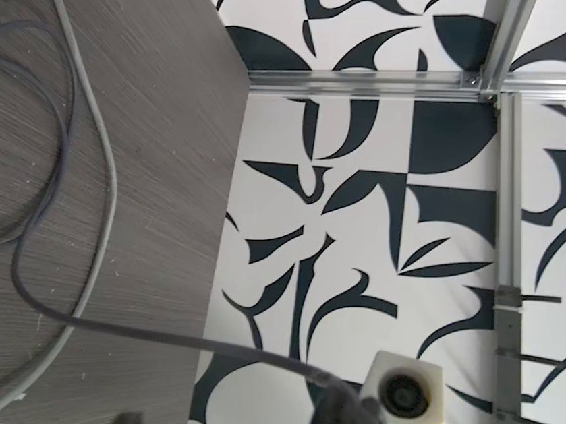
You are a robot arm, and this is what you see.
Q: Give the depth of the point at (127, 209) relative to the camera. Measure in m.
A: 0.486m
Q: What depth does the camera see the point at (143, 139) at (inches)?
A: 19.7in
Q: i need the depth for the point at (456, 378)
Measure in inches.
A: 28.3in
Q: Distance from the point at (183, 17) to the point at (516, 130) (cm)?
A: 55.4cm
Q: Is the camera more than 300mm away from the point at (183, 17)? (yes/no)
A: yes
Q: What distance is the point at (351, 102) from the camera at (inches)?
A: 34.0in
